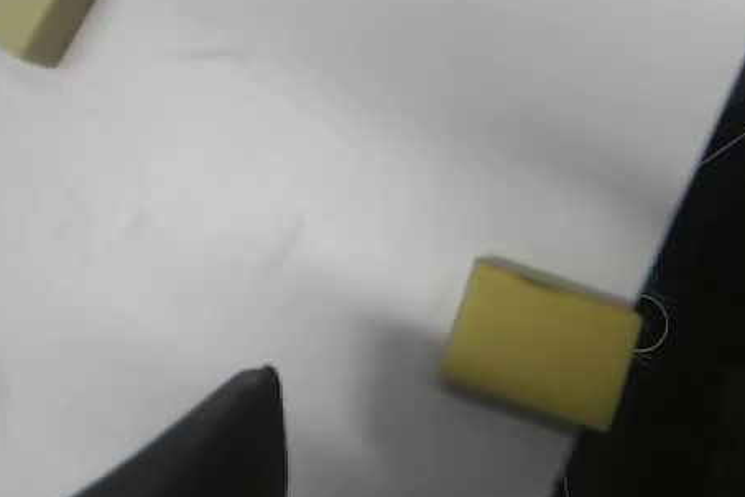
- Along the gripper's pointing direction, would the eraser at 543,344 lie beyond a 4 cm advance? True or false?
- false
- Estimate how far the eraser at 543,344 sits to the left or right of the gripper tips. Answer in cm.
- right 0.9 cm
